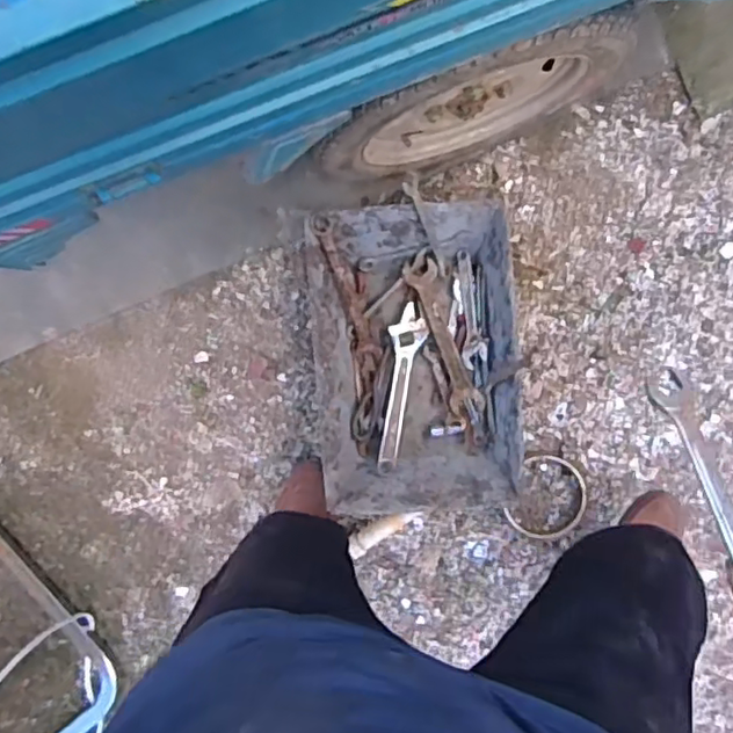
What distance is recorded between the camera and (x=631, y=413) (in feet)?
3.674

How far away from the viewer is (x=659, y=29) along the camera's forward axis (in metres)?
1.061

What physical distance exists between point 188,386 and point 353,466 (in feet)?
1.063

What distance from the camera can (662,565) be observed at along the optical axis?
63.5 centimetres

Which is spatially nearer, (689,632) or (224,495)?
(689,632)

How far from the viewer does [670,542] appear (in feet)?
2.183

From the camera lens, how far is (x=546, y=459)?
1126 millimetres

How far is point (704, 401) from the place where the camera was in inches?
43.12

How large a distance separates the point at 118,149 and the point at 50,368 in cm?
74.5

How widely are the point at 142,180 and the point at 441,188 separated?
59.0 cm

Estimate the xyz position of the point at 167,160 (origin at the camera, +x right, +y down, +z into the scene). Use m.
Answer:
(-0.186, -0.195, 0.671)

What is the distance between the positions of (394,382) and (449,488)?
0.193 m

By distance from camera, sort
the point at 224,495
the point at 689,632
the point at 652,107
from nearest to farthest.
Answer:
the point at 689,632, the point at 652,107, the point at 224,495

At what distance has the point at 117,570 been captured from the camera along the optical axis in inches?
50.62

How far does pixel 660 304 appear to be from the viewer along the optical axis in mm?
1116

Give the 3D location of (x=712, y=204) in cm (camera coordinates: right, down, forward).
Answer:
(56.6, -26.4, 109.1)

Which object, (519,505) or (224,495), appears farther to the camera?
(224,495)

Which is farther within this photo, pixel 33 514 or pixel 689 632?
pixel 33 514

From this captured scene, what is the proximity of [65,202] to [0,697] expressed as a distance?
3.502 ft

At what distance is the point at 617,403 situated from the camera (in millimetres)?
1123

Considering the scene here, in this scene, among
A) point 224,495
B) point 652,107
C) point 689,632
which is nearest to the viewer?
point 689,632

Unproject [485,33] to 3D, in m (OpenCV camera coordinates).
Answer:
(0.108, -0.299, 0.612)

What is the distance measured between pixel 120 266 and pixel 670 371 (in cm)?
93.9
